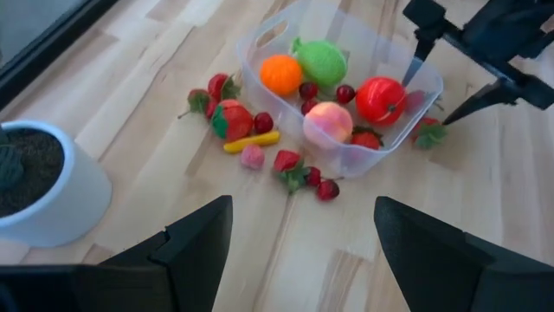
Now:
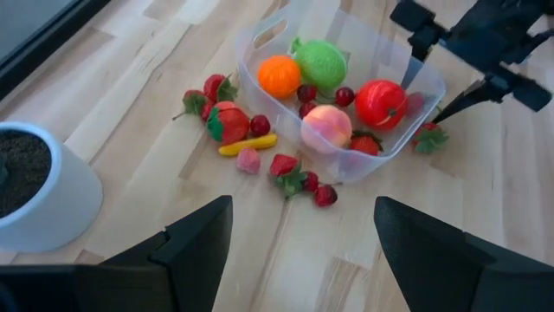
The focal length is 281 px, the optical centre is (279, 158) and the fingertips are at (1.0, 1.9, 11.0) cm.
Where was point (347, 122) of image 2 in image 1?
[348, 118]
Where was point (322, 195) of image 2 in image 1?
[324, 190]
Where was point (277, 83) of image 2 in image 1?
[279, 81]
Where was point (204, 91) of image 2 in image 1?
[208, 90]
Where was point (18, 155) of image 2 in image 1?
[32, 152]
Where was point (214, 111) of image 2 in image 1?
[218, 109]
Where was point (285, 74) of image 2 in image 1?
[286, 72]
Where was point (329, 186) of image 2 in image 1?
[331, 181]
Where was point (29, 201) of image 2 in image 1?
[44, 197]
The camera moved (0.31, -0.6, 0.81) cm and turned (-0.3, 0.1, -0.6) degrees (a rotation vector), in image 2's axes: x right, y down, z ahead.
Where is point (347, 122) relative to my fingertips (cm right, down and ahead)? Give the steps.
Same point in image 1: (348, 118)
Lens distortion: small
Corrected for the turn = (348, 118) rotated by (0.3, -0.1, 0.6) degrees = (348, 117)
Disparity in y = 117 - 122 = -5 px, too small to triangulate
Estimated depth ≈ 30.2 cm
Right of the camera = (x - centre x) * depth / focal length = (347 - 279) * 30.2 / 281 = 7.3 cm
Down from the camera = (y - centre y) * depth / focal length = (122 - 158) * 30.2 / 281 = -3.9 cm
Offset = (right, down, depth) - fingertips = (7.3, -3.9, 30.2) - (1.0, 1.9, 11.0) = (6.3, -5.8, 19.2) cm
Between the fingers? no
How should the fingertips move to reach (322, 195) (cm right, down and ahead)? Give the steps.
Same point in image 1: (324, 190)
Lens distortion: small
Corrected for the turn = (324, 190) rotated by (0.3, -0.1, 0.6) degrees = (323, 189)
Disparity in y = 189 - 195 = -6 px, too small to triangulate
Estimated depth ≈ 29.0 cm
Right of the camera = (x - centre x) * depth / focal length = (322 - 279) * 29.0 / 281 = 4.4 cm
Down from the camera = (y - centre y) * depth / focal length = (195 - 158) * 29.0 / 281 = 3.8 cm
Offset = (right, down, depth) - fingertips = (4.4, 3.8, 29.0) - (1.0, 1.9, 11.0) = (3.4, 1.9, 18.0) cm
Between the fingers? no
